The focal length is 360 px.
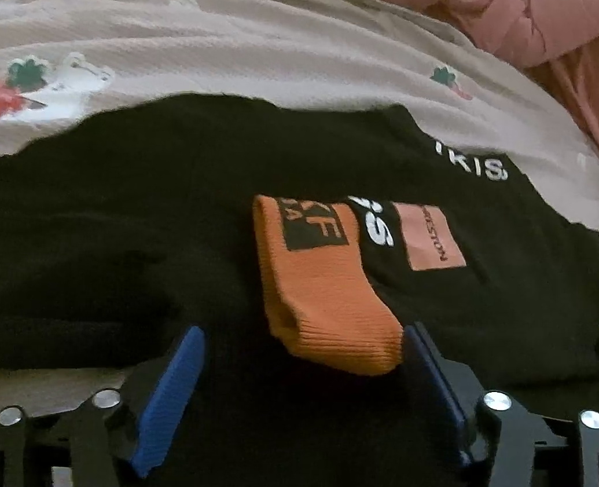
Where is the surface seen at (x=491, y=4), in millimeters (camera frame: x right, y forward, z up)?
(278, 376, 346)

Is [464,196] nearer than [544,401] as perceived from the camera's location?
No

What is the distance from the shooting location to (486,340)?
0.512 feet

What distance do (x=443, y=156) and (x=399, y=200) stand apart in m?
0.085

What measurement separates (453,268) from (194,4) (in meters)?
0.342

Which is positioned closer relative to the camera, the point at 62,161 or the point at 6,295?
the point at 6,295

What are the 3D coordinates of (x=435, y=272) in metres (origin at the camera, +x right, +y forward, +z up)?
(0.075, 0.187, -0.016)

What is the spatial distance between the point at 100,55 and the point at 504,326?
31.8 centimetres

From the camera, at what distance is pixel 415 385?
97 millimetres

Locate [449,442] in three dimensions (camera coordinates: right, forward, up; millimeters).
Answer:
(34, 67, -45)

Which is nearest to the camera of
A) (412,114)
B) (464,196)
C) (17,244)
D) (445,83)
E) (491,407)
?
(491,407)

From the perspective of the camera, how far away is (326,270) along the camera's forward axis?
0.154 meters

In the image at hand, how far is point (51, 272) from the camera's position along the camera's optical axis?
9.7 cm

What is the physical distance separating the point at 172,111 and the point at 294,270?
0.377 feet

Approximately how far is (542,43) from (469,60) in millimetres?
136

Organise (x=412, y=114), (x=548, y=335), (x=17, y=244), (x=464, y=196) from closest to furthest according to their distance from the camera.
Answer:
(x=17, y=244)
(x=548, y=335)
(x=464, y=196)
(x=412, y=114)

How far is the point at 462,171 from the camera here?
259 mm

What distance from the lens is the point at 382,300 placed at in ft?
0.502

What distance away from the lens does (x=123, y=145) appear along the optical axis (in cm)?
16.1

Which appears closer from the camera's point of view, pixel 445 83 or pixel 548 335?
pixel 548 335

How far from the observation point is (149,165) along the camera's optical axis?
16.0 cm

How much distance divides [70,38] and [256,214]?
221 millimetres

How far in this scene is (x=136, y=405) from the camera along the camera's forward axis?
70 mm
